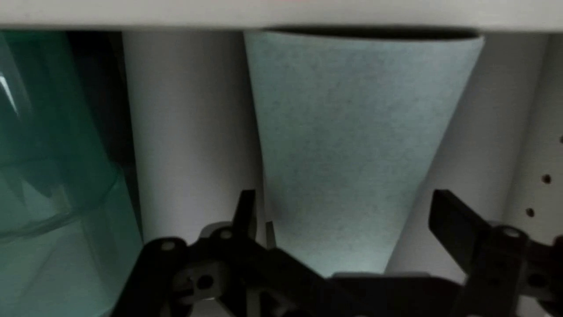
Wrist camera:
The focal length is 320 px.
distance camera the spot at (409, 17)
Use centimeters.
It's about 10.7 cm away.

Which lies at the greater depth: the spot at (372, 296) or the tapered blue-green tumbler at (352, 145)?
That would be the tapered blue-green tumbler at (352, 145).

